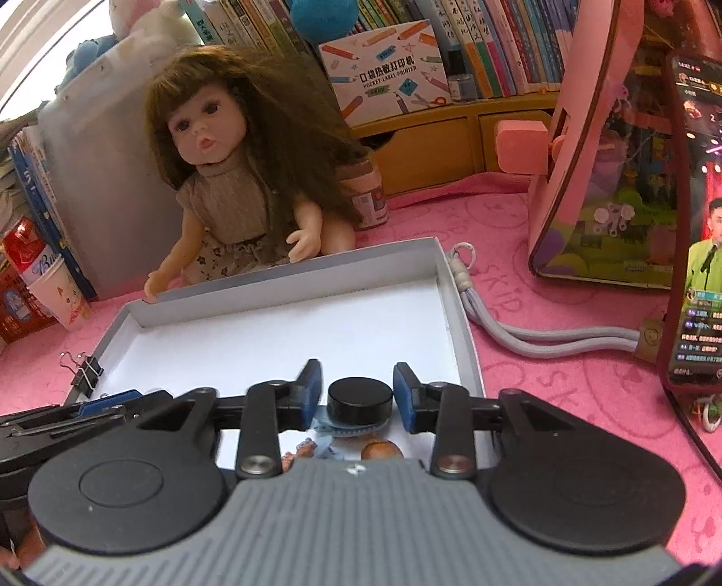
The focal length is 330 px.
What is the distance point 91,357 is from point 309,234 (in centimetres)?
22.6

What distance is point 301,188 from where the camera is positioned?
27.2 centimetres

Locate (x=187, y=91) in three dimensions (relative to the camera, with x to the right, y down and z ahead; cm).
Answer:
(-12.9, -14.9, 20.2)

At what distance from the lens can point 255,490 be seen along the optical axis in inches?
1.89

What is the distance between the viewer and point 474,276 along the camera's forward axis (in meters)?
0.24

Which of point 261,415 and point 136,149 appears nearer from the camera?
point 261,415

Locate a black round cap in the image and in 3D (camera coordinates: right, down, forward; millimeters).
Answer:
(360,396), at (2, 53, 159)

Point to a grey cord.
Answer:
[542,336]

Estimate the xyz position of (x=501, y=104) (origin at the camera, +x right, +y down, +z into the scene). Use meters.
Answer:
(0.153, -0.192, 0.295)

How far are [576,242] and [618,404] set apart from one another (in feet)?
0.34

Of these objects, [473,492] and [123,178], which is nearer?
[473,492]

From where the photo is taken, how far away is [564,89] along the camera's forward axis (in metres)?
0.18

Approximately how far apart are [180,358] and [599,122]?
1.094 feet

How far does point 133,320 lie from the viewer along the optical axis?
0.948 ft

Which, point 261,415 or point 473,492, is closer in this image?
point 473,492

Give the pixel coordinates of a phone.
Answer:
[695,226]

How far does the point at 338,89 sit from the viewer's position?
0.975ft

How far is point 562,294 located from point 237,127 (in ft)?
0.90

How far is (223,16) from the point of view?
0.28 meters

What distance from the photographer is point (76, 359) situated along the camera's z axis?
298 mm
